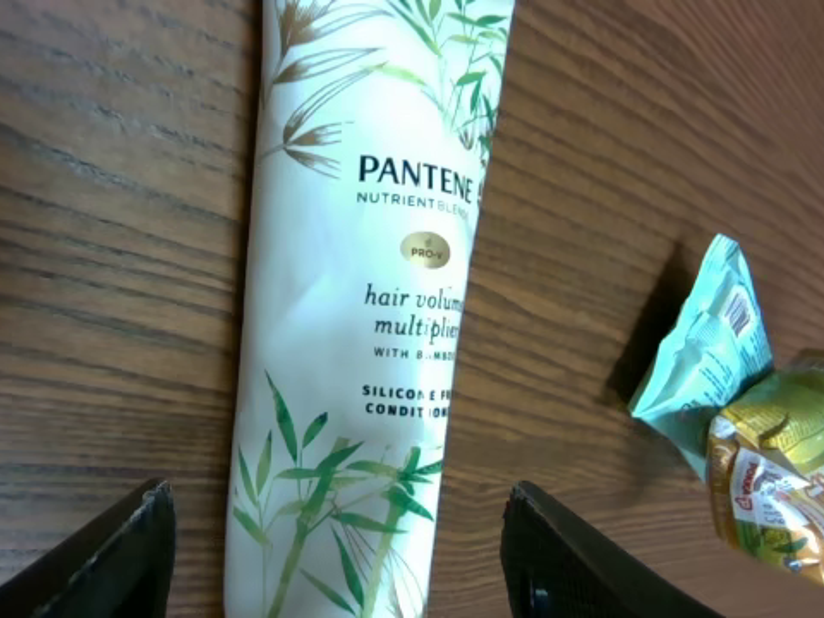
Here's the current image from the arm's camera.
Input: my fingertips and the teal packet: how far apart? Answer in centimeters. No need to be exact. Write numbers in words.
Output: Twenty-two centimetres
